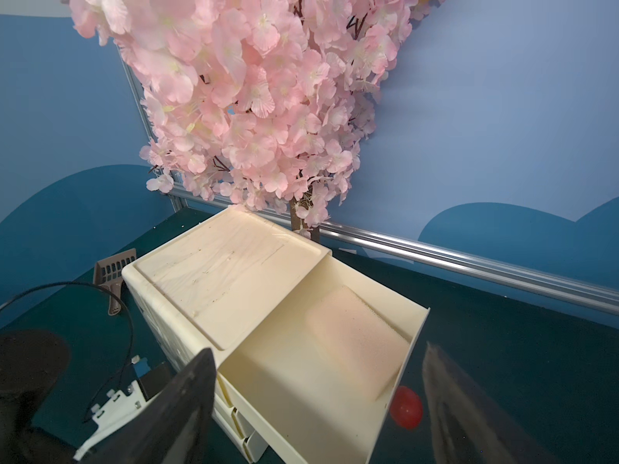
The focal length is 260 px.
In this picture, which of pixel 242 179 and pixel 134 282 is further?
pixel 242 179

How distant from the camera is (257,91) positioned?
0.242 m

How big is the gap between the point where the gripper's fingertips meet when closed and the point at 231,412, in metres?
0.263

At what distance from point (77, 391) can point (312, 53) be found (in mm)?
609

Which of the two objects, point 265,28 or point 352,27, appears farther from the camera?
point 352,27

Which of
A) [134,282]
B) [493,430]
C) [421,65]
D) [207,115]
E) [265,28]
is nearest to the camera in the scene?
[493,430]

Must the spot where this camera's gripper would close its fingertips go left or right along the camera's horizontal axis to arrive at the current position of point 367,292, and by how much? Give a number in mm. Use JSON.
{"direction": "right", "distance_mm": 81}

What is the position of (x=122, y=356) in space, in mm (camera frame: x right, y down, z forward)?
(-351, 217, 504)

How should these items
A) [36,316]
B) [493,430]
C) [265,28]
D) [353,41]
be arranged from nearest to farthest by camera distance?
[493,430] < [265,28] < [353,41] < [36,316]

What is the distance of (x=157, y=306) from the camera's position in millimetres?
300

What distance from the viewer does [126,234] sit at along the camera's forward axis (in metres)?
0.777

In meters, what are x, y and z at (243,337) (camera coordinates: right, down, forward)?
(-0.066, 0.099, 0.269)

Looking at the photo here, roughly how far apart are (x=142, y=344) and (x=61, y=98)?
0.541m

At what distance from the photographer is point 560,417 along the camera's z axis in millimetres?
397

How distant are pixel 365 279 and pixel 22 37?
784 mm

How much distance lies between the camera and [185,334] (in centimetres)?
27.1

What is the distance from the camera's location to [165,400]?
0.073 metres

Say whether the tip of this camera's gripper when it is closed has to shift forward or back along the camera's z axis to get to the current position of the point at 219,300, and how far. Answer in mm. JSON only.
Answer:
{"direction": "forward", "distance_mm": 210}

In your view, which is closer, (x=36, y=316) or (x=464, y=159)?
(x=464, y=159)

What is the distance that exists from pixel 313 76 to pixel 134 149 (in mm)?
705

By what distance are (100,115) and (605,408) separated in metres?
1.145

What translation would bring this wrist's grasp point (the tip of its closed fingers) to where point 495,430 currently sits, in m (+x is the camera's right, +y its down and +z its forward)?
(0.041, -0.003, -0.035)

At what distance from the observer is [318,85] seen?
0.256 m

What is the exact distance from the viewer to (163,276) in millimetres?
338

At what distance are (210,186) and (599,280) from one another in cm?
71.3

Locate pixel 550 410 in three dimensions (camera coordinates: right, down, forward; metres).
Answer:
(0.372, 0.255, 0.405)

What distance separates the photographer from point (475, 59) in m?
0.396
